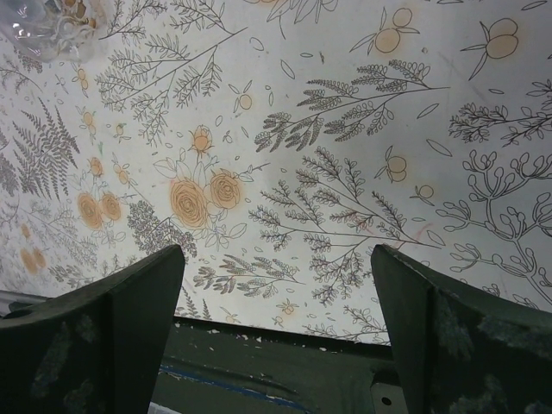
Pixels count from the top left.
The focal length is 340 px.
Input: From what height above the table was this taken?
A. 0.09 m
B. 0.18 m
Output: B
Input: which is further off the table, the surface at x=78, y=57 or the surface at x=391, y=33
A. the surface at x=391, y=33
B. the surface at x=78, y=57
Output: B
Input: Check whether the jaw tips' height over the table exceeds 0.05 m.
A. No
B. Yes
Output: B
